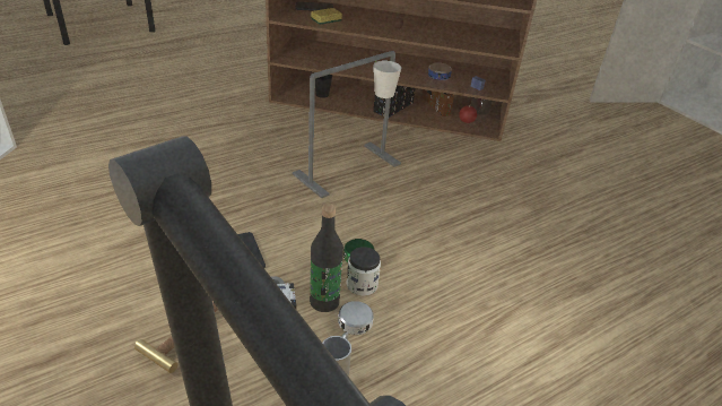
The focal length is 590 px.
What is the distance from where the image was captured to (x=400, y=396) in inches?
50.21

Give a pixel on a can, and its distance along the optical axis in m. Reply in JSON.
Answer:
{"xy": [355, 318], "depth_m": 1.399}

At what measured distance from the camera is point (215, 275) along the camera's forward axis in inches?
22.55

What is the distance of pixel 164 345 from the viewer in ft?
4.287

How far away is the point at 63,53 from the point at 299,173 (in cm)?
135.8

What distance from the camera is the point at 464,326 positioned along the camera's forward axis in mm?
1450

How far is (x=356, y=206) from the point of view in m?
1.808

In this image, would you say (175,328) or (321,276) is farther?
(321,276)

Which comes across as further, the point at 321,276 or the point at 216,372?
the point at 321,276

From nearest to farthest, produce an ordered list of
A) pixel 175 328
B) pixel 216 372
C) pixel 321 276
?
1. pixel 175 328
2. pixel 216 372
3. pixel 321 276

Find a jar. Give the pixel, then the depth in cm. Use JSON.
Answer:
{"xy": [363, 270], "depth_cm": 145.4}

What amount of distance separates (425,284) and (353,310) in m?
0.240

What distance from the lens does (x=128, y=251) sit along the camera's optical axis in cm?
157.6

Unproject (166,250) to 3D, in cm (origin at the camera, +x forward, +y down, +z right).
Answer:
(68.3, 5.6, -22.8)

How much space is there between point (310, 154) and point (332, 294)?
1.765 feet

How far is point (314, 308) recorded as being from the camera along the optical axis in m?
1.457

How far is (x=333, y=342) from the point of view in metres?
1.301

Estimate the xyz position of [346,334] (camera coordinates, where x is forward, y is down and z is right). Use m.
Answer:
(1.314, 0.296, -0.034)

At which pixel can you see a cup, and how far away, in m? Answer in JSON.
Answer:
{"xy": [385, 78], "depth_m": 1.754}

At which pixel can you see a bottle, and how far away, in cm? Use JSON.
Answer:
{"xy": [325, 264], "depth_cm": 135.4}

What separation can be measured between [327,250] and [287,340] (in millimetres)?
806
